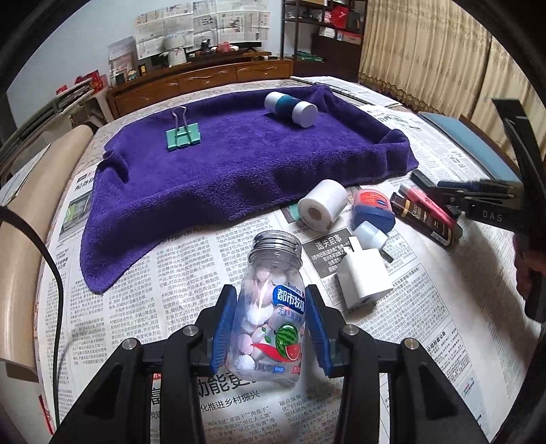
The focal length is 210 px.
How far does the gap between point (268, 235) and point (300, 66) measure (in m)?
2.489

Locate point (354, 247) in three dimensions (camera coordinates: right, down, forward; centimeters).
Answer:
(5.4, 0.6, 12.6)

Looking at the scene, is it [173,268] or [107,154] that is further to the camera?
[107,154]

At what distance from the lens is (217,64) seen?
1414mm

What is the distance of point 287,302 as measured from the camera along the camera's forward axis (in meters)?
0.099

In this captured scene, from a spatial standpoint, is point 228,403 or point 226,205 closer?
point 228,403

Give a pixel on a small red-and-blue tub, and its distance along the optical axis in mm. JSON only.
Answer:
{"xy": [373, 209], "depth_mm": 147}

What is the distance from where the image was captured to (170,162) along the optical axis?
0.686 ft

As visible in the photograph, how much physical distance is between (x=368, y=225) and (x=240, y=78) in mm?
2139

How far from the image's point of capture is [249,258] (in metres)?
0.122

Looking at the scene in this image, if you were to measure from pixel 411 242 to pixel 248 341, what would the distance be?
156 millimetres

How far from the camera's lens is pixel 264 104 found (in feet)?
0.878

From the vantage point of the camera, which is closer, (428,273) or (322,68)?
(428,273)

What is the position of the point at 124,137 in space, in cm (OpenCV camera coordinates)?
(-19.4, -13.4, 20.7)

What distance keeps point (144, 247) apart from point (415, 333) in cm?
21.3

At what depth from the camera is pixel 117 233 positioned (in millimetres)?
127

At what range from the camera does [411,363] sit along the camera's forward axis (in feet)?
0.174

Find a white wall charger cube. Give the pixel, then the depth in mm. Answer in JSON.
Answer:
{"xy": [365, 280], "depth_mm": 108}

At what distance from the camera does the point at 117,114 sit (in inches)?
51.03

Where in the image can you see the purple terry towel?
(239, 167)
